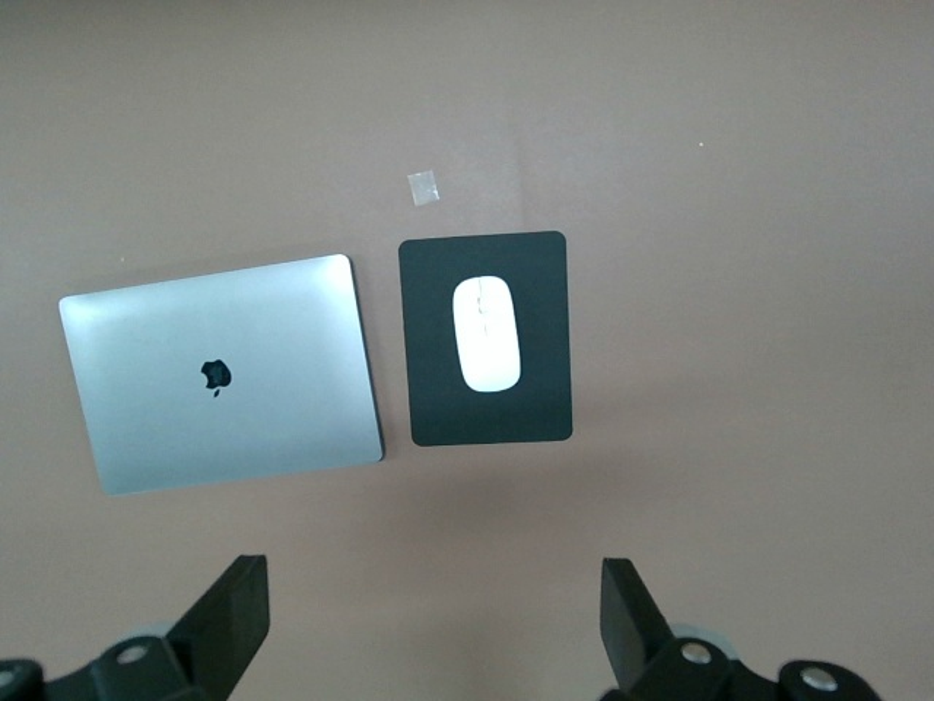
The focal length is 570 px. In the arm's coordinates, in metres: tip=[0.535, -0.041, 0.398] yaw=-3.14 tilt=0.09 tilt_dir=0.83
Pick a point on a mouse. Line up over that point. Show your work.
Mouse: at (485, 314)
Where the gripper would land: (486, 356)
Gap right in the image ≈ -0.001 m
Gap up in the image ≈ 0.042 m
Image right, in the arm's axes = (cos(yaw), sin(yaw)) = (cos(-3.14), sin(-3.14)) = (-1.000, -0.002)
Image up, in the arm's axes = (-sin(yaw), cos(yaw)) = (0.002, -1.000)
Move = gap right × image right + gap up × image up = -0.001 × (-1.000, -0.002) + 0.042 × (0.002, -1.000) = (0.001, -0.042) m
New position = tip + move = (0.535, -0.041) + (0.001, -0.042) = (0.536, -0.083) m
Length of the move = √(0.001² + (-0.042)²) = 0.042 m
Lined up to begin with (within 0.02 m)? 0.042 ≥ 0.02, so no
